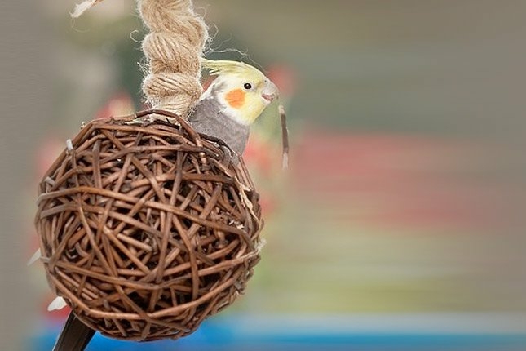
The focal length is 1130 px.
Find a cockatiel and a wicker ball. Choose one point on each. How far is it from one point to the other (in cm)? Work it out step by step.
Cockatiel: pixel (232, 102), depth ~ 66.2 cm
Wicker ball: pixel (147, 228), depth ~ 54.9 cm
Gap across the image ~ 7.3 cm
Depth gap = 66.2 - 54.9 = 11.3 cm
Total distance = sqrt(gap across the image**2 + depth gap**2) = sqrt(7.3**2 + 11.3**2) = 13.5 cm
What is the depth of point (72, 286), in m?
0.559
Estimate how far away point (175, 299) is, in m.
0.559
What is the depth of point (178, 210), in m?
0.553
